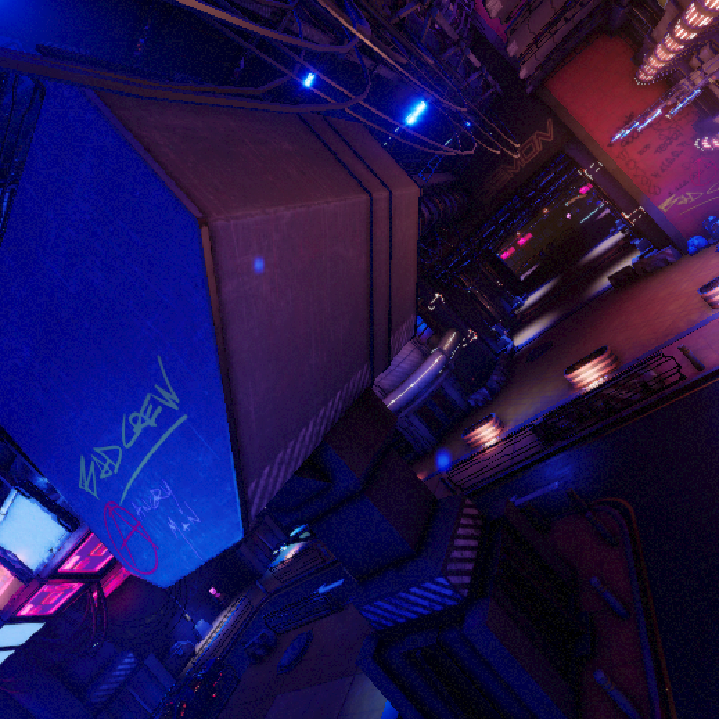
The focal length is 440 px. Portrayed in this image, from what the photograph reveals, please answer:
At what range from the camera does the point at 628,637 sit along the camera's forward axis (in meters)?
9.85

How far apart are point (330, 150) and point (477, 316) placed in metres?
32.0

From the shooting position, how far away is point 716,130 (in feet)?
71.2

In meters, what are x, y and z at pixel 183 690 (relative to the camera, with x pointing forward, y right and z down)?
(21.72, -8.68, 16.21)

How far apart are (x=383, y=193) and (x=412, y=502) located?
7.66m

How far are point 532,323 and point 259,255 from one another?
35728mm

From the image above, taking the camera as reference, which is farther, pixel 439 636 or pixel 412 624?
pixel 412 624

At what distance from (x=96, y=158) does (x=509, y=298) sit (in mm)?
48571

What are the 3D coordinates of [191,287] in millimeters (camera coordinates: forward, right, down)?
(5609, -2180, -936)

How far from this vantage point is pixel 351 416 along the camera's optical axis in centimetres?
1067

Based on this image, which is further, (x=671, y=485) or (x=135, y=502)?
(x=671, y=485)

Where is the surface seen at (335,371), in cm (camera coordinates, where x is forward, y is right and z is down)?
(975, -54, 26)

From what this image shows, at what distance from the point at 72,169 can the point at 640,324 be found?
2428 centimetres

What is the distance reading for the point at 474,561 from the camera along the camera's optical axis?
10.7 metres

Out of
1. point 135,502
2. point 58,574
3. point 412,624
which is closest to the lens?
point 135,502

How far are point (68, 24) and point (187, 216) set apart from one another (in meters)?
9.69

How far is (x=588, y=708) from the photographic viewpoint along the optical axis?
9.24 m

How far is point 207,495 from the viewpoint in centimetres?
709

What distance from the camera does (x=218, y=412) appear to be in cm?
628

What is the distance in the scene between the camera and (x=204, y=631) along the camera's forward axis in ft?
105

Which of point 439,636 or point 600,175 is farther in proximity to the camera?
point 600,175

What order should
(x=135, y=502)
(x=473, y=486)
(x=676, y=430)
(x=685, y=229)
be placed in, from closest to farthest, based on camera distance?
(x=135, y=502) → (x=676, y=430) → (x=473, y=486) → (x=685, y=229)

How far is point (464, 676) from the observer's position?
9.77m
